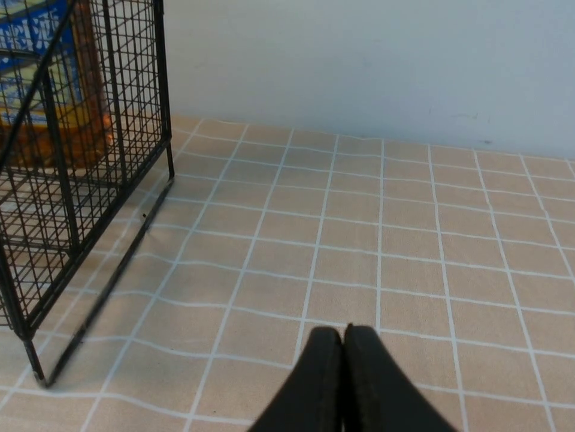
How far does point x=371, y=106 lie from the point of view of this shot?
580 millimeters
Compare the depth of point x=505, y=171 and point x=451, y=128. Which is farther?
point x=451, y=128
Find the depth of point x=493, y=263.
386 millimeters
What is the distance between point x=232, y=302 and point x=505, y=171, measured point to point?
298 millimeters
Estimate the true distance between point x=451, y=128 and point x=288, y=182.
215 millimeters
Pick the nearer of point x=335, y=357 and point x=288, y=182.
point x=335, y=357
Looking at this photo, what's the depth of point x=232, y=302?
350 millimeters
